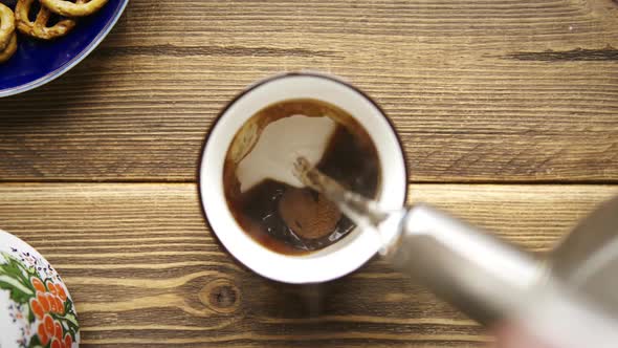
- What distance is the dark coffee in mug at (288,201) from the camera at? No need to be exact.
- 40 centimeters
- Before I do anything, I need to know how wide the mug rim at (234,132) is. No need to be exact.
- 9 centimeters
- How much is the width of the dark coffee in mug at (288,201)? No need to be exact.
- 7 centimeters
